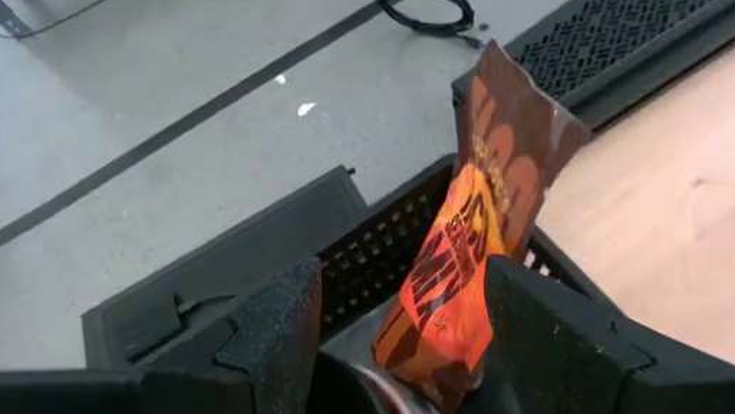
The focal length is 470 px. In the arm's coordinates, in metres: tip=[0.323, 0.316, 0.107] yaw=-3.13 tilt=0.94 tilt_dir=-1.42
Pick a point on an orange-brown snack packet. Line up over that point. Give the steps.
Orange-brown snack packet: at (523, 135)
Where the gripper would land: (420, 337)
Gap right in the picture ≈ 0.035 m
Gap up in the picture ≈ 0.038 m
Picture right, in the arm's axes = (cos(yaw), sin(yaw)) = (cos(-3.13), sin(-3.13)) = (-1.000, -0.012)
Picture up, in the arm's axes = (-sin(yaw), cos(yaw)) = (0.012, -1.000)
Move = gap right × picture right + gap up × picture up = 0.035 × (-1.000, -0.012) + 0.038 × (0.012, -1.000) = (-0.035, -0.038) m
Goal = tip + move = (0.323, 0.316) + (-0.035, -0.038) = (0.288, 0.278) m
Distance to move = √((-0.035)² + (-0.038)²) = 0.052 m
Lined up already (within 0.02 m)? 0.052 ≥ 0.02, so no
